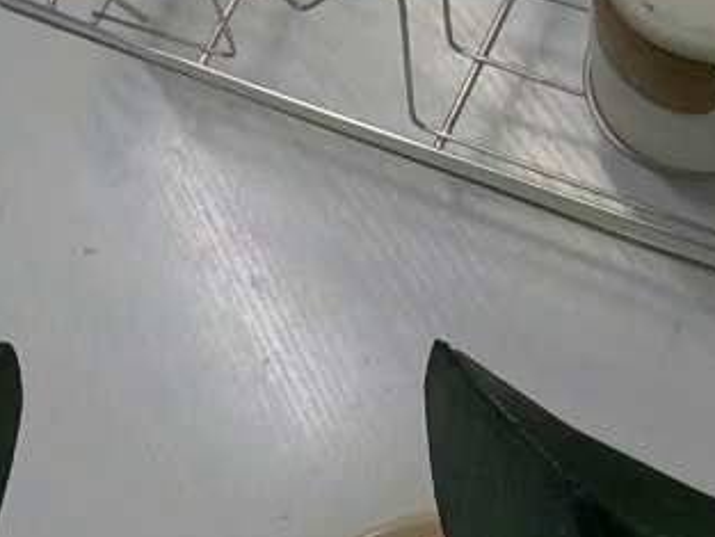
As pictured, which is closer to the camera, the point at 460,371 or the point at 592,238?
the point at 460,371

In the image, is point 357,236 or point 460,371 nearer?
point 460,371

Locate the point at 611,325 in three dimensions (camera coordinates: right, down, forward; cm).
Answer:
(8.7, 2.0, 32.3)

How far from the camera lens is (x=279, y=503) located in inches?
13.57

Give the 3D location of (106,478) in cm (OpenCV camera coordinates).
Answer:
(-10.6, 8.8, 36.9)

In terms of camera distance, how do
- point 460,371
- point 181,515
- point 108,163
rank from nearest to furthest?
point 460,371 < point 181,515 < point 108,163

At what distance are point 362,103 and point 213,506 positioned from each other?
0.171 m

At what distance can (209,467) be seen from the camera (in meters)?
0.356

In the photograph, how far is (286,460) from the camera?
1.139ft

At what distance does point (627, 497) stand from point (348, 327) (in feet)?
0.868

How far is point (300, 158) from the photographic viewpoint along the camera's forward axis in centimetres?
37.2

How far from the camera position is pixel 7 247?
0.408m

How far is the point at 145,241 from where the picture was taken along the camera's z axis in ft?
1.267

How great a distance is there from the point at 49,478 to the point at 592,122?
26.4 cm

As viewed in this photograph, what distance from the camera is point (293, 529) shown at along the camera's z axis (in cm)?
34.1

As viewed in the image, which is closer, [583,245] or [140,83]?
[583,245]

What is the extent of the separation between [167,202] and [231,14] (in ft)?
0.288

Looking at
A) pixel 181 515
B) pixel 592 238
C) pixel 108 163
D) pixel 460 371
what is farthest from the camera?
pixel 108 163

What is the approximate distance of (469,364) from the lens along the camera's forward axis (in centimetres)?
13.4

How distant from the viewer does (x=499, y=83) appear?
13.72 inches

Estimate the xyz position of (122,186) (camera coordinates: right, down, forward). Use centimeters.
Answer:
(-10.6, -3.7, 39.6)

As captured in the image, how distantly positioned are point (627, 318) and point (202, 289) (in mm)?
166

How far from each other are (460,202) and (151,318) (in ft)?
0.452
